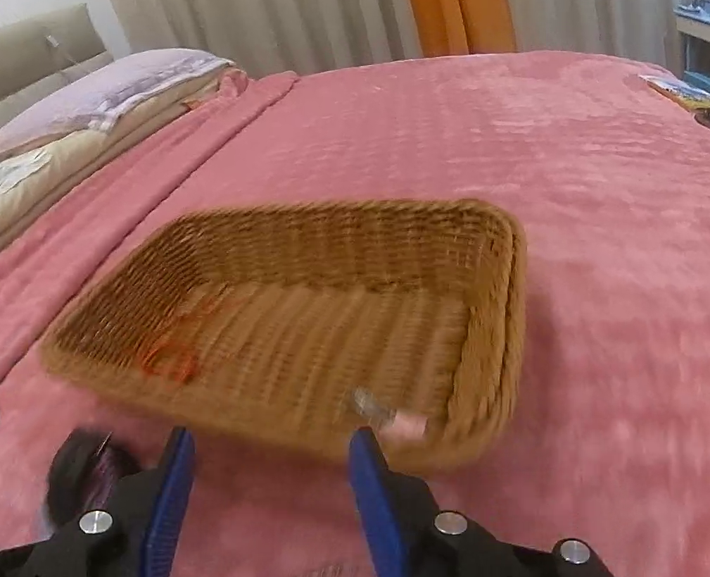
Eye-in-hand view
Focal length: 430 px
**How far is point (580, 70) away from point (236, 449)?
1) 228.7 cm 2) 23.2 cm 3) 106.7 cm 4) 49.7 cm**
3)

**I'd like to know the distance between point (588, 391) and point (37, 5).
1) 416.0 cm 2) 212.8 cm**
2)

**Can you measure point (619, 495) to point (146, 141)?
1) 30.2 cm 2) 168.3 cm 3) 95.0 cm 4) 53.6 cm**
3)

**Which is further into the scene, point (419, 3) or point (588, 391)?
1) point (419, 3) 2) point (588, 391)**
1)

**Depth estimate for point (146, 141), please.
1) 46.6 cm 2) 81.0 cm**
2)

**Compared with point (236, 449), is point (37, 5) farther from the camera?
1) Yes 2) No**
1)

